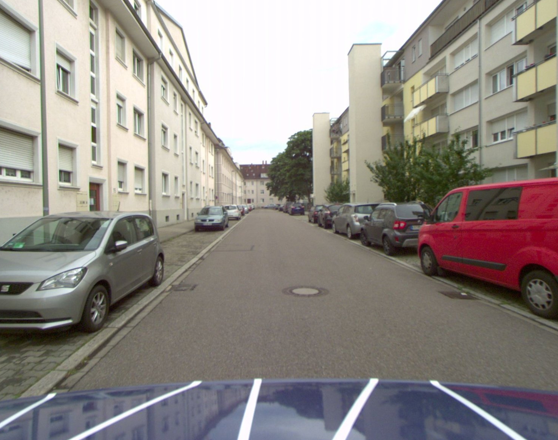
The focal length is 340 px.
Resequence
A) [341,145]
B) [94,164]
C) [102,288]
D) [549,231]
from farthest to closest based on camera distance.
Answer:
1. [341,145]
2. [94,164]
3. [549,231]
4. [102,288]

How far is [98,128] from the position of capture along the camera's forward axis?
13588 millimetres

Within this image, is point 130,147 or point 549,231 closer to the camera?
point 549,231

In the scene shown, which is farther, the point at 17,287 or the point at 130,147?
the point at 130,147

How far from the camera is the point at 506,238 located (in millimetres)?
5469

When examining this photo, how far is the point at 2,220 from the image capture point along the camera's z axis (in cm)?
821

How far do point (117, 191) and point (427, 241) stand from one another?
13.1 metres

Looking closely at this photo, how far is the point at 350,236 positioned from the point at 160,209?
11542 millimetres

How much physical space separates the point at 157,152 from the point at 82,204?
8337 millimetres

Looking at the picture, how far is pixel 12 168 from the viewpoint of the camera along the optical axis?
876 cm

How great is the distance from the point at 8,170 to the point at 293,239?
10749mm

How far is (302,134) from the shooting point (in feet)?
220

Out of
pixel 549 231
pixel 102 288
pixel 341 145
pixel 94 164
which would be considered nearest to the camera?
pixel 102 288

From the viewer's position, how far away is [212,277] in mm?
7978

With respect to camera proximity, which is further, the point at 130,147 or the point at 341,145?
the point at 341,145

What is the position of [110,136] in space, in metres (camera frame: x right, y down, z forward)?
(-7.36, -3.61, 14.34)

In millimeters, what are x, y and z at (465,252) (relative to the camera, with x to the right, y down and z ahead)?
(3333, 569, 6483)

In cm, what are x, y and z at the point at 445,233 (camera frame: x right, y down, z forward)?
(328, 25, 708)

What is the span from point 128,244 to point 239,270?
3.59 meters

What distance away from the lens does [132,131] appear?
55.1 ft

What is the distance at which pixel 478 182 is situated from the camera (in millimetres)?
18943

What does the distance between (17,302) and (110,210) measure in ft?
38.9

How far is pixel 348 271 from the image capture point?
8.75m
